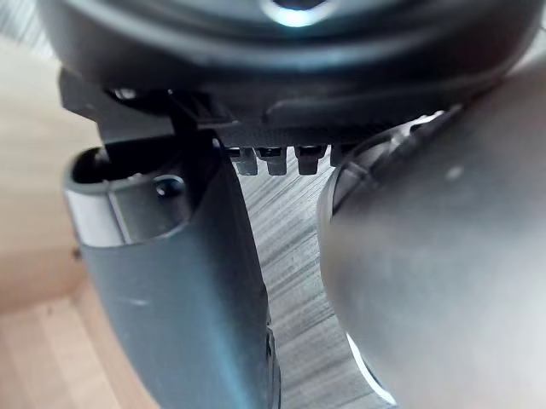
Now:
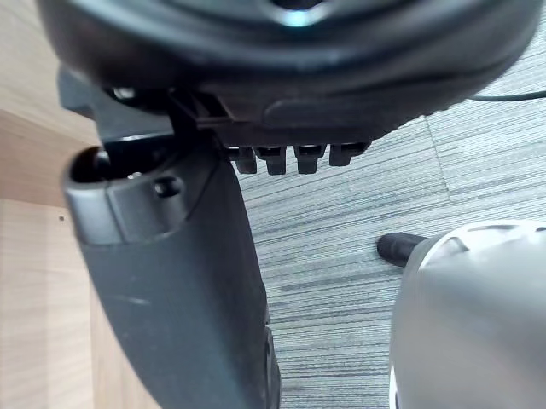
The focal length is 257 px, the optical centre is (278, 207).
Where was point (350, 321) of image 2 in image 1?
[284, 288]
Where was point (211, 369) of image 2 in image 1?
moved
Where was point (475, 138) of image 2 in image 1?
hidden
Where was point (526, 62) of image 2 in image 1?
hidden
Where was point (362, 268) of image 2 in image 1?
[276, 244]
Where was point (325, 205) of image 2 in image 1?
hidden
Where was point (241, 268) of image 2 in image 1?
on the gripper
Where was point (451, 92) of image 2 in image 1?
on the gripper
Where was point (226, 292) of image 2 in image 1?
on the gripper
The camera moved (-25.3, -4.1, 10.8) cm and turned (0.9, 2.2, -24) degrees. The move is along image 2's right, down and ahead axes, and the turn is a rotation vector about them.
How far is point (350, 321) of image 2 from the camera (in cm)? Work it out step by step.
Match in image 1: (284, 288)
Lens distortion: small
With the camera's turn undone = (284, 288) rotated by (-0.9, -2.2, 24) degrees = (240, 286)
Shift in x = 240 - 350 = -110 px
Pixels from centre = 240 - 278 = -38 px
Depth = (focal length · move right - pixels from centre · move ahead) / shift = (257 · (-25.3) - (-38) · 10.8) / (-110) = (-6502.1 - (-410.4)) / (-110) = -6091.7 / (-110) = 55.4 cm
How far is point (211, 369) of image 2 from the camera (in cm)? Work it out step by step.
Match in image 1: it moved, so can't triangulate
Depth ≈ 6.3 cm
